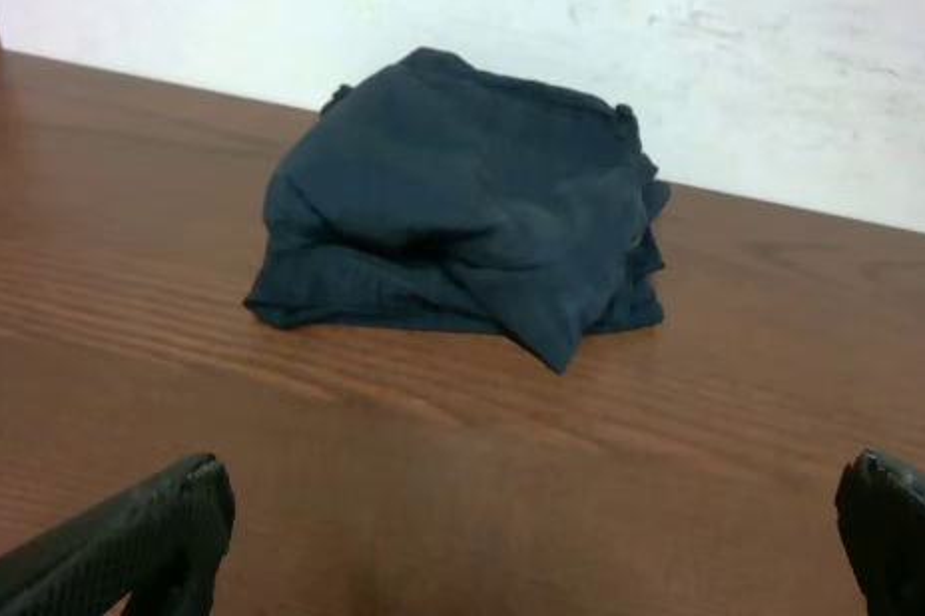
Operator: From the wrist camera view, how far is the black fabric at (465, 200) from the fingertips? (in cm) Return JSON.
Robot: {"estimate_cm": 26.1}
